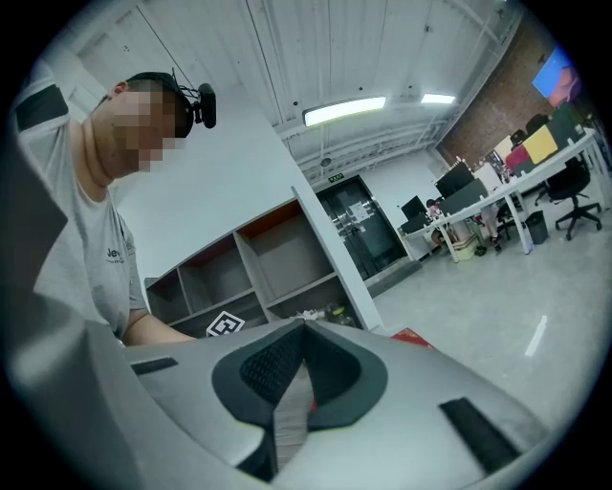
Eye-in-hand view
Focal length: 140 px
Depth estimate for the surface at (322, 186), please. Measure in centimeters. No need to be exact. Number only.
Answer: 331
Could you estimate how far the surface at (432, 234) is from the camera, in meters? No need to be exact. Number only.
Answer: 2.57
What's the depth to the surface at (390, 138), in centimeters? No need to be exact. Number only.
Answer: 252
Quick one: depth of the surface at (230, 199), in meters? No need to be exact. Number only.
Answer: 0.64
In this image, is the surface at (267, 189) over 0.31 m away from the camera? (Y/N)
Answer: Y.
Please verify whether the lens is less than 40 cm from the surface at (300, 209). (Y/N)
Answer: N.
